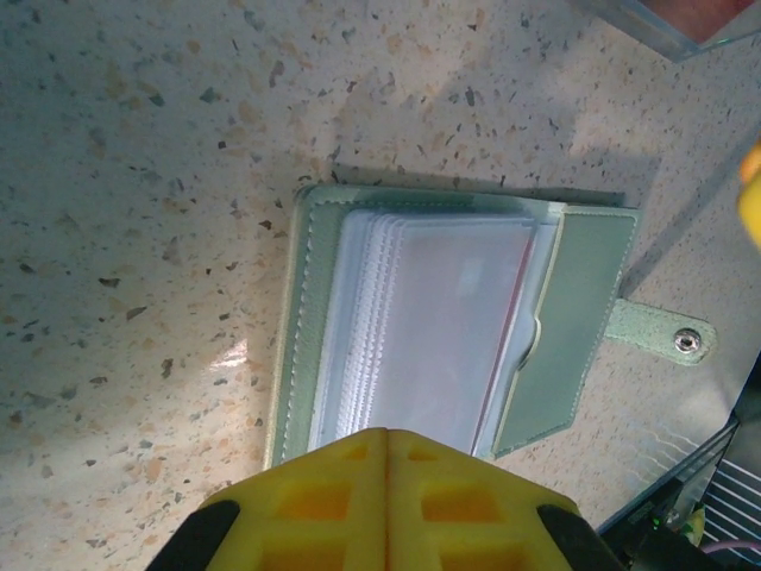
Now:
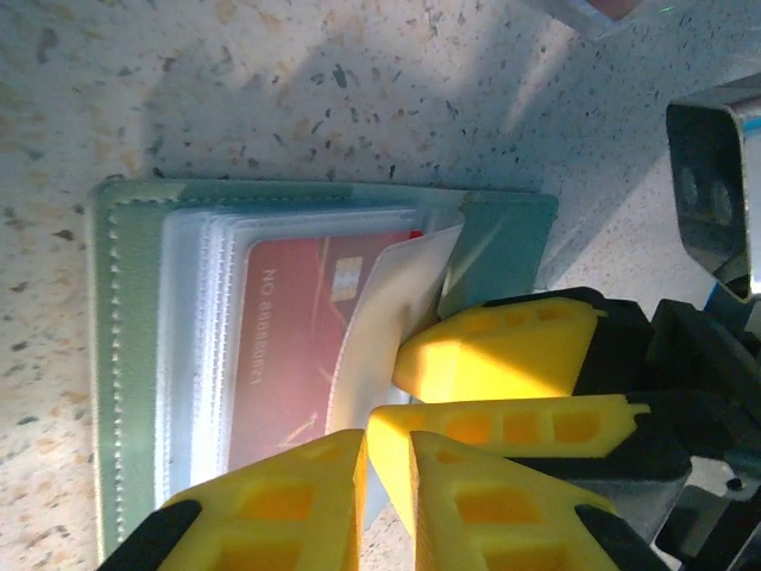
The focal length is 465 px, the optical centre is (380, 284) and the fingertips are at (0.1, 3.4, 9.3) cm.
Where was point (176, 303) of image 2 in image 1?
[343, 290]
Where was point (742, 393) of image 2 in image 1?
out of view
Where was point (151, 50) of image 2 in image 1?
[341, 76]
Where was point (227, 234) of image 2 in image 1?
[387, 231]
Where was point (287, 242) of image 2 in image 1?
[431, 241]
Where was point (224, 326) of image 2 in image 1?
[377, 310]
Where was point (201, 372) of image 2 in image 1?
[354, 352]
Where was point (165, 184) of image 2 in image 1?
[347, 189]
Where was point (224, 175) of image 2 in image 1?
[379, 179]
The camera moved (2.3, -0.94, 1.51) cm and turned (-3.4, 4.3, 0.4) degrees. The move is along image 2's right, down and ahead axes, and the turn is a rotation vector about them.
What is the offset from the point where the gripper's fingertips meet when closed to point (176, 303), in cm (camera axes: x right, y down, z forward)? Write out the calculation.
In image 1: (343, 290)
Lens distortion: small
Without the rotation = (343, 290) rotated by (3.4, -4.3, -0.4) degrees = (307, 263)
Parallax in x = 307 - 176 = 131 px
Pixels from centre = 307 - 380 = -73 px
Depth = (focal length · move right - pixels from centre · move ahead) / parallax = (465 · 2.3 - (-73) · 1.51) / 131 = (1069.5 - (-110.23)) / 131 = 1179.73 / 131 = 9.0 cm
Right of the camera = (x - centre x) · depth / focal length = (176 - 380) · 9.0 / 465 = -3.9 cm
Down from the camera = (y - centre y) · depth / focal length = (303 - 284) · 9.0 / 465 = 0.4 cm
Offset = (right, down, depth) - fingertips = (-3.9, 0.4, 9.0) - (0.1, 3.4, 9.3) = (-4.0, -3.0, -0.3) cm
Between the fingers? no
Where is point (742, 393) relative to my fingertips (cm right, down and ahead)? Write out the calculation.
In image 1: out of view, so can't triangulate
Estimated depth ≈ 9.9 cm
Right of the camera = (x - centre x) · depth / focal length = (742 - 380) · 9.9 / 465 = 7.7 cm
Down from the camera = (y - centre y) · depth / focal length = (393 - 284) · 9.9 / 465 = 2.3 cm
Offset = (right, down, depth) - fingertips = (7.7, 2.3, 9.9) - (0.1, 3.4, 9.3) = (7.6, -1.1, 0.6) cm
Between the fingers? no
